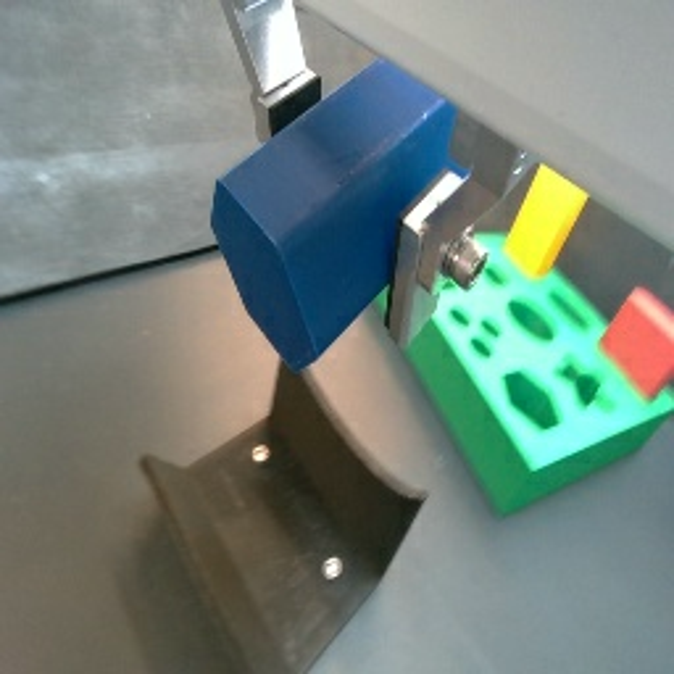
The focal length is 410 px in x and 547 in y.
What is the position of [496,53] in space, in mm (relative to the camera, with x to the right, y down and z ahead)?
(27, -34, 65)

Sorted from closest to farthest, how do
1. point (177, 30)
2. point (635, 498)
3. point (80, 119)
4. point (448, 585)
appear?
point (448, 585), point (80, 119), point (635, 498), point (177, 30)

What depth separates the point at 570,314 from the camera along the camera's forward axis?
0.46 metres

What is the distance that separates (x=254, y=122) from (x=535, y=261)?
0.35m

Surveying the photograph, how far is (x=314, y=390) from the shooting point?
26.8cm

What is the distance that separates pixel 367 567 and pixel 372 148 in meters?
0.21

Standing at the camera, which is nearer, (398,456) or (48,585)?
(48,585)

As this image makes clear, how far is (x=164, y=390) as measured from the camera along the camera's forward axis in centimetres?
30.9

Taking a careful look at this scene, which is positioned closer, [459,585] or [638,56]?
[638,56]

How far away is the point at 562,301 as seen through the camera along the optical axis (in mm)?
470

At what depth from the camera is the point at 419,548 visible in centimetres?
29.0

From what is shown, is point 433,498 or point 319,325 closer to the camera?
point 319,325

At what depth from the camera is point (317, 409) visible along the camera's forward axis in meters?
0.27

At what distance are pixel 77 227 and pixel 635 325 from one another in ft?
1.69

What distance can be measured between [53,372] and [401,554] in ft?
0.87

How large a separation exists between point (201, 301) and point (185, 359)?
5.9cm

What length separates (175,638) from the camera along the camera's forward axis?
0.22m

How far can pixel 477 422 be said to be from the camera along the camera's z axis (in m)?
0.34

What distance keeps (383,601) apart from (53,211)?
33.9 centimetres

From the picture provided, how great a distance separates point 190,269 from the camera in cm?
39.9

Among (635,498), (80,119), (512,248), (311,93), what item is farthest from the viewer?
(512,248)

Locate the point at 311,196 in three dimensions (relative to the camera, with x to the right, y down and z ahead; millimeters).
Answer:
(-5, -29, 113)

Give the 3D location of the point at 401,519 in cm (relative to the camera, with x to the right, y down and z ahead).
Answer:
(4.1, 7.9, 23.5)
